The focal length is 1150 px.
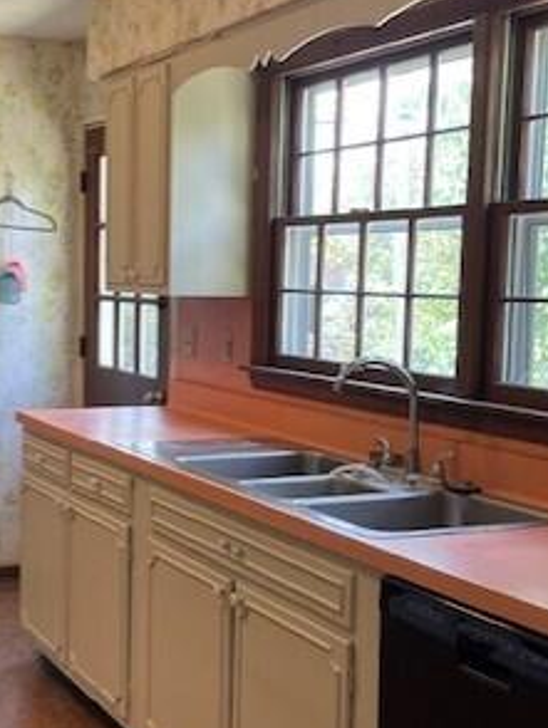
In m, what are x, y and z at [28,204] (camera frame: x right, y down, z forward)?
(-1.12, -0.73, 5.19)

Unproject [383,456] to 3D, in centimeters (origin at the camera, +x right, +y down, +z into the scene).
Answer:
(28, 24, 300)

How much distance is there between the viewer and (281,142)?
12.1 feet

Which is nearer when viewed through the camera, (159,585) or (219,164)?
(159,585)

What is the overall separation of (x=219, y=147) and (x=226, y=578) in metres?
1.64

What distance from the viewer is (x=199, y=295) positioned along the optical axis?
3837 millimetres

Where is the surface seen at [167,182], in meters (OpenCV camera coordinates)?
(-0.35, -0.59, 3.74)

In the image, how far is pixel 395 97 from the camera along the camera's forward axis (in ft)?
10.6

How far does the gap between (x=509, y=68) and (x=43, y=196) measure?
2.95 m

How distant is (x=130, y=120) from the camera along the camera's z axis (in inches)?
158

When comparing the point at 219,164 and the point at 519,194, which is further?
the point at 219,164

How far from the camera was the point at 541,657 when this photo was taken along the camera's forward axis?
177 cm

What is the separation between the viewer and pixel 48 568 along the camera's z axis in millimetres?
3783

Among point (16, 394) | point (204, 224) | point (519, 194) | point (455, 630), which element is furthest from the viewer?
point (16, 394)

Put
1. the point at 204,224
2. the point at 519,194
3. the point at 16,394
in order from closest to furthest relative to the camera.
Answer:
the point at 519,194, the point at 204,224, the point at 16,394

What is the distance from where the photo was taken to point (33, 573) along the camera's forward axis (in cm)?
393

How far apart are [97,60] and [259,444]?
1699mm

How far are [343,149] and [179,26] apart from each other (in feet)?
2.37

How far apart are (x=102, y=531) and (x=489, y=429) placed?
4.01ft

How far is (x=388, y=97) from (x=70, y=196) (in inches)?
93.9

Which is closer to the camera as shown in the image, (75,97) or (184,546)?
(184,546)

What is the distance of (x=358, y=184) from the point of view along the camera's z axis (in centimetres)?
340

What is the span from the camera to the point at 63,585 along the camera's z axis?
3654mm
